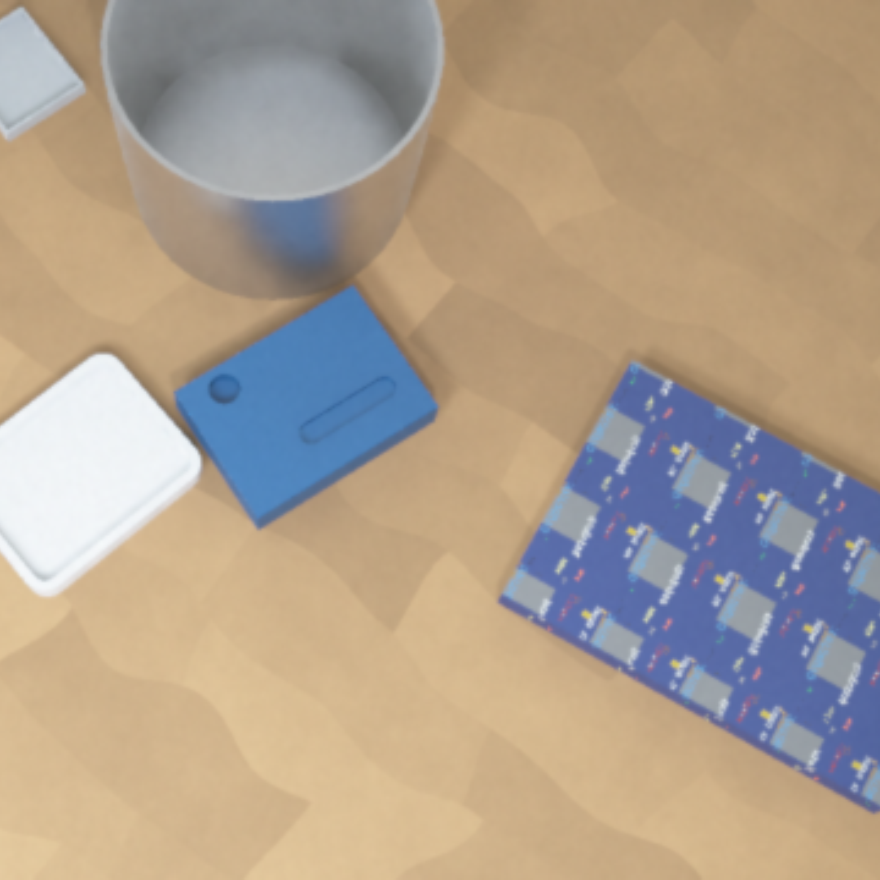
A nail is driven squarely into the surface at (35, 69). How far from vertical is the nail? 0°
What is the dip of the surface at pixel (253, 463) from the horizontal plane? 0°
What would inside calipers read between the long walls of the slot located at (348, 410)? 14 millimetres
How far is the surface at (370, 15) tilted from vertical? 2°
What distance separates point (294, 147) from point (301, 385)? 170 millimetres
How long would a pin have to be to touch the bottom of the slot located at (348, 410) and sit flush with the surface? 5 millimetres
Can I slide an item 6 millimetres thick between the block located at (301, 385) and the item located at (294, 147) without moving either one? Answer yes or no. Yes
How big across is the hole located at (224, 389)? 19 millimetres
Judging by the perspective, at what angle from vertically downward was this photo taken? 18°
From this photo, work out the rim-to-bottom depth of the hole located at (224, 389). 10 millimetres
